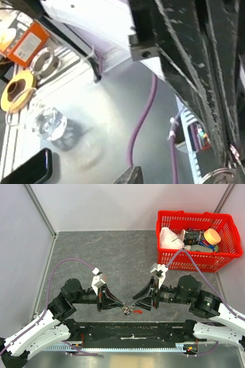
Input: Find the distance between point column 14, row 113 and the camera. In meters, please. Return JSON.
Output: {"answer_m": 1.013}
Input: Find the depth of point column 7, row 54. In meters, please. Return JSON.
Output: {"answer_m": 1.083}
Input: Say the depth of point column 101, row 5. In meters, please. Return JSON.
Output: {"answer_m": 0.519}
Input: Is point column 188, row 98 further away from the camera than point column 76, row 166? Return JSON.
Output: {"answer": false}
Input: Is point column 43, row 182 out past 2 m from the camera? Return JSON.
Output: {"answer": false}
